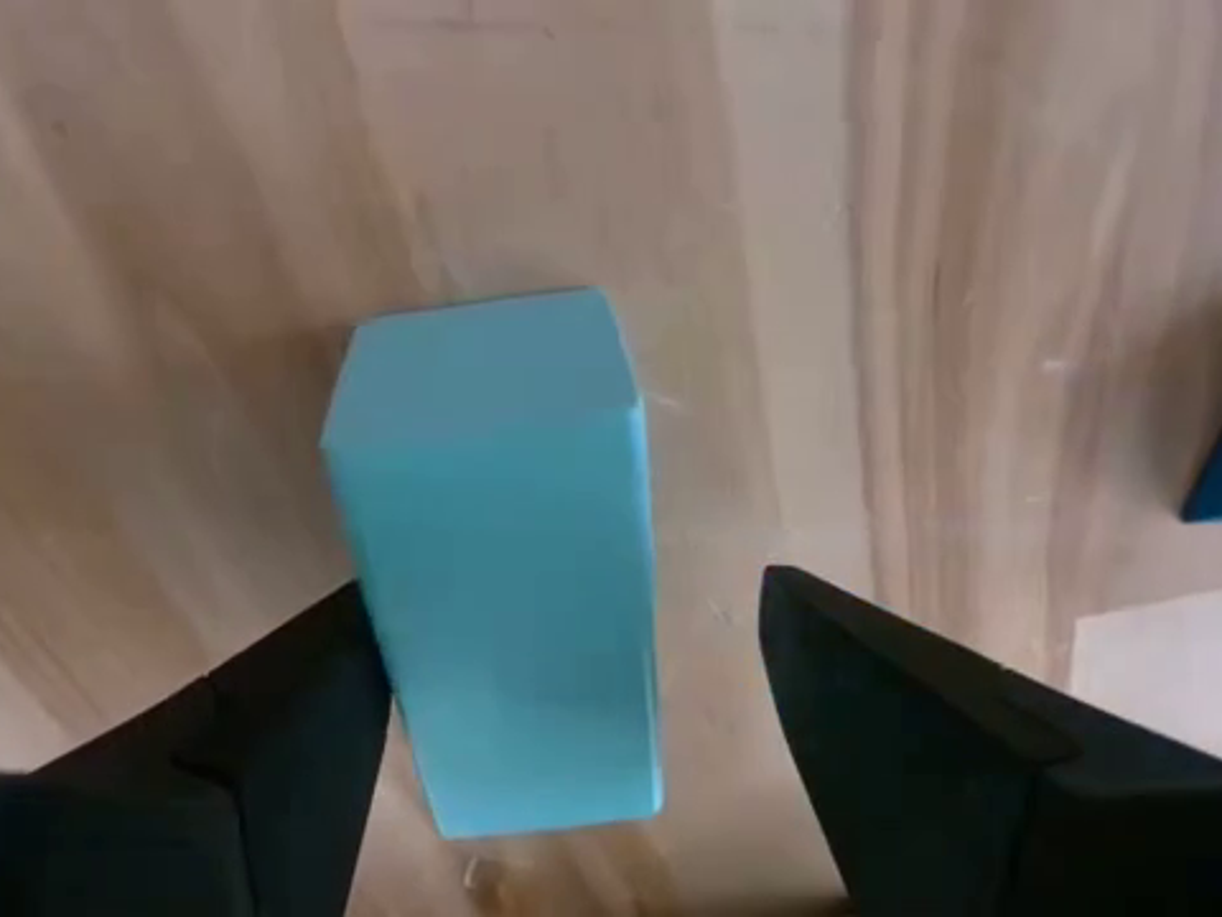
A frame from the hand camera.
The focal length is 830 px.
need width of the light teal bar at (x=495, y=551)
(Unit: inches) Approximately 1.2 inches.
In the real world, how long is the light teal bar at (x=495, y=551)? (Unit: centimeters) Approximately 6.6 centimeters.
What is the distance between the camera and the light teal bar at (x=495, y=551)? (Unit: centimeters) Approximately 8.2 centimeters.
